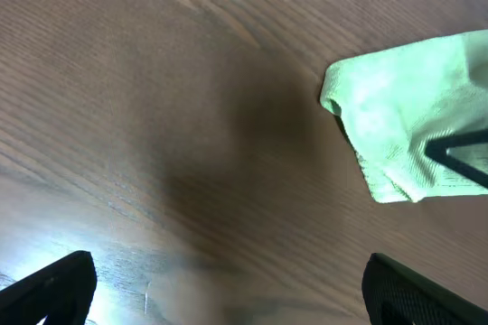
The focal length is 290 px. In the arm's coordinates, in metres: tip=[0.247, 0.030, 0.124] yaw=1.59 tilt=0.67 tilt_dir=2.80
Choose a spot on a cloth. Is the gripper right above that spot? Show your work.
Cloth: pixel (414, 93)
Going straight down, the gripper lands at: (178, 234)
Gap right in the image ~ 0.224 m
Gap up in the image ~ 0.133 m
Image right, in the arm's axes = (cos(yaw), sin(yaw)) = (cos(1.59), sin(1.59)) = (-0.019, 1.000)
Image up, in the arm's axes = (-sin(yaw), cos(yaw)) = (-1.000, -0.019)
Move = gap right * image right + gap up * image up = 0.224 * (-0.019, 1.000) + 0.133 * (-1.000, -0.019) = (-0.137, 0.221) m
Goal = tip + move = (0.247, 0.030) + (-0.137, 0.221) = (0.110, 0.251) m
Distance to move = sqrt((-0.137)**2 + 0.221**2) = 0.260 m
Lined up (within 0.02 m)? 0.260 >= 0.02, so no
